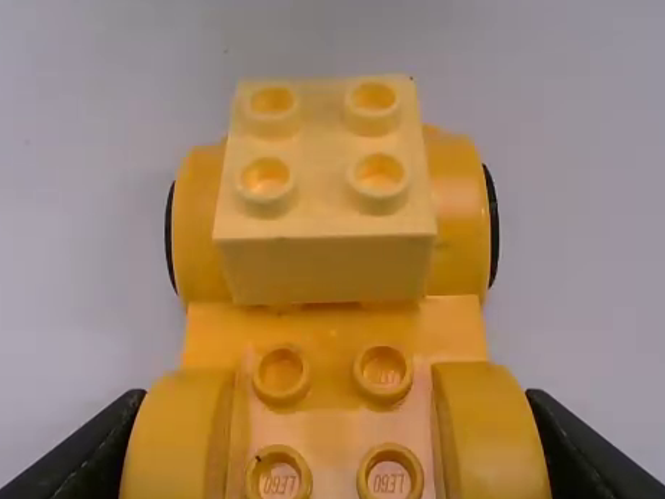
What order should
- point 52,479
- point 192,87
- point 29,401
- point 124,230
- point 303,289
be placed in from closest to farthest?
point 52,479
point 303,289
point 29,401
point 124,230
point 192,87

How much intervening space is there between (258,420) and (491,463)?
0.119 feet

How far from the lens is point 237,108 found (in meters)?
0.094

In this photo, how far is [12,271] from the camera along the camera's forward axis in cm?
13.1

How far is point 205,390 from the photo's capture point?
0.083 meters

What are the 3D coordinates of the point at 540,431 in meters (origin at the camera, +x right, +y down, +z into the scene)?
(0.029, 0.025, 0.080)

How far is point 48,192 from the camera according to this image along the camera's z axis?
0.143 meters

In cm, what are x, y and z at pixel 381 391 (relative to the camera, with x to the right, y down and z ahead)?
(0.8, 2.2, 8.9)

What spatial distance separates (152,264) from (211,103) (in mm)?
53

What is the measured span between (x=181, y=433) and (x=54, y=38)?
15.5 cm

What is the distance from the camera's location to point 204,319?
3.94 inches

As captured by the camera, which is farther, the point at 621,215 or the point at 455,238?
the point at 621,215

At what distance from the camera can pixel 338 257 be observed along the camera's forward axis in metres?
0.085

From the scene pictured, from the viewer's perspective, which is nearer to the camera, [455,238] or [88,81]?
[455,238]

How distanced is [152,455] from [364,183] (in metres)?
0.048

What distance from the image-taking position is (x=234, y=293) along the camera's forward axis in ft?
0.301

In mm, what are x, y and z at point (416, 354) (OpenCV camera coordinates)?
(14, 17, 95)

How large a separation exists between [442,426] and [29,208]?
0.379 feet

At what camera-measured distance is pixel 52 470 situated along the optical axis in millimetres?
65

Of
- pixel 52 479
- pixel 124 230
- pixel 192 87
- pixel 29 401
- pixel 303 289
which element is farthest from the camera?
pixel 192 87

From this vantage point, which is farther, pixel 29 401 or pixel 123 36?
pixel 123 36

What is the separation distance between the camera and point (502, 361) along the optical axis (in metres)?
0.113
